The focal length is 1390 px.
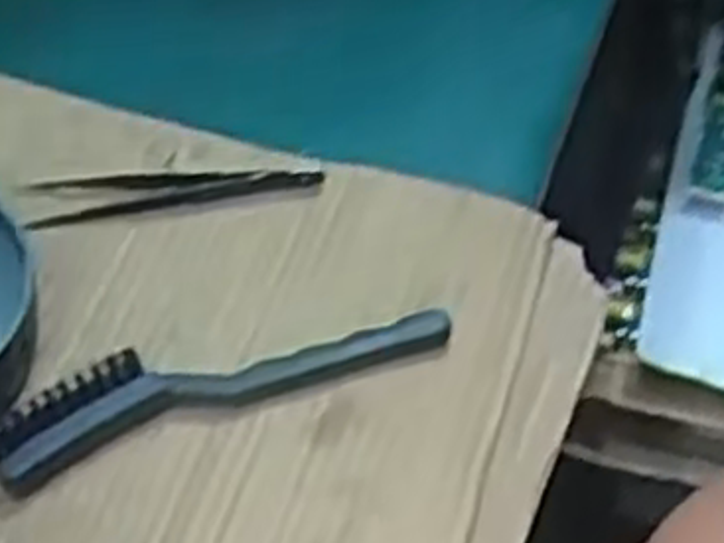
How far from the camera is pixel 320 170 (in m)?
0.57

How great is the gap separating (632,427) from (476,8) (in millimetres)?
282

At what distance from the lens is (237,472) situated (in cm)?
48.7

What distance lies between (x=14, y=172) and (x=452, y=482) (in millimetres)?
228

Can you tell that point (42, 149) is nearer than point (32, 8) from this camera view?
Yes

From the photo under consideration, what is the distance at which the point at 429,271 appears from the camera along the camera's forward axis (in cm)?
53.5

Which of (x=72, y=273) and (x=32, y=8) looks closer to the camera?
(x=72, y=273)

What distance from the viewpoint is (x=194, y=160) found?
58.5 cm

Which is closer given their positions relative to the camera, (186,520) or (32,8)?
(186,520)

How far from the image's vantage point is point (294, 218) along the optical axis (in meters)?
0.56

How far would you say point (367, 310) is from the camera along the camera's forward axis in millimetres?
523

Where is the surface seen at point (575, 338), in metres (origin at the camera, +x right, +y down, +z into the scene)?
(0.081, 0.026, 0.538)

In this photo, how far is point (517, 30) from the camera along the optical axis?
637 millimetres

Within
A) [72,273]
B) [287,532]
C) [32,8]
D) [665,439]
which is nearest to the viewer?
[287,532]

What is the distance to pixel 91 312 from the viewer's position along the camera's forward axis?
54.5cm

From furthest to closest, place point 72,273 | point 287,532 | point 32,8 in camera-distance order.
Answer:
point 32,8
point 72,273
point 287,532

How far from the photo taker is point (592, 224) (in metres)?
0.77

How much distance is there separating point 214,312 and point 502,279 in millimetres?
112

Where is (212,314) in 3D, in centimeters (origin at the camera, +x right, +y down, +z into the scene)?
(-5.8, 1.7, 53.9)

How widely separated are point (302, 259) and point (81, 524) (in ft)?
0.45

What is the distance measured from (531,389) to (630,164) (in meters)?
0.33

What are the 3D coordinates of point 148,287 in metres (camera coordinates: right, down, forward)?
(-0.085, 0.006, 0.552)

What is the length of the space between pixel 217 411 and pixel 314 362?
39mm
